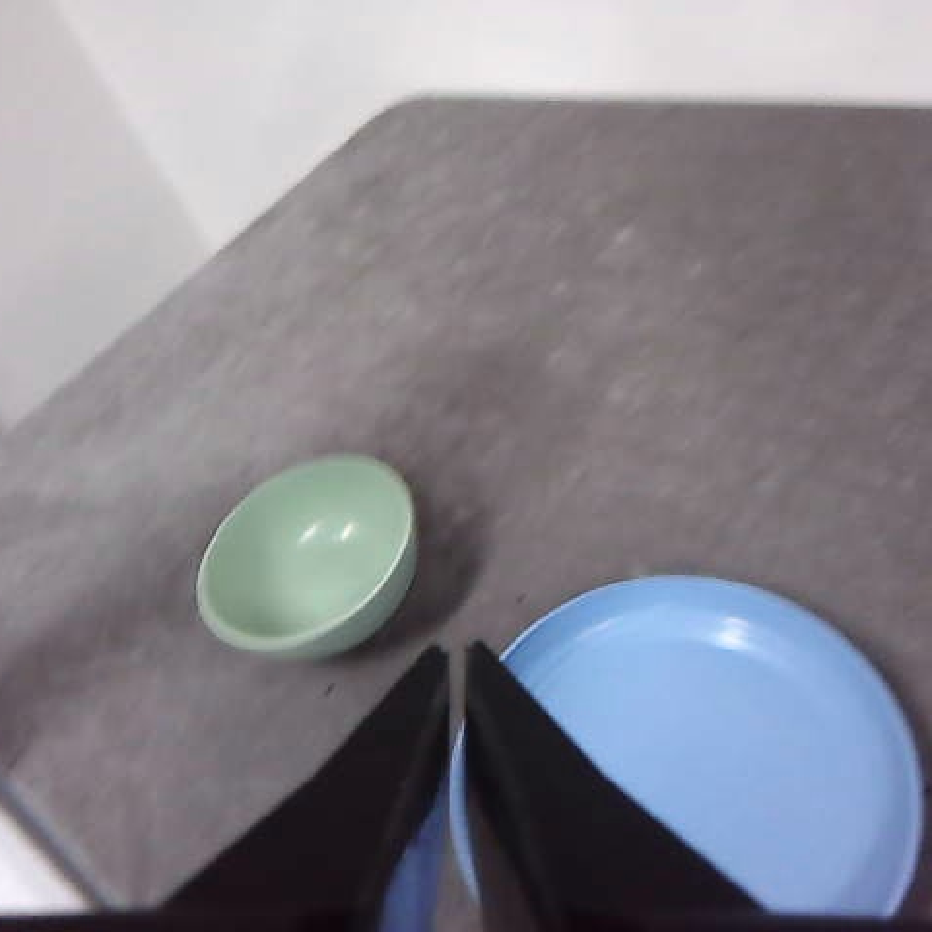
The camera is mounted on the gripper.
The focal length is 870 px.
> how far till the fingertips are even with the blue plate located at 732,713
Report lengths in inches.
9.6
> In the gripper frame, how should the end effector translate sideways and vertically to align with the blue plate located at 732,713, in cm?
13.4 right, 19.2 down
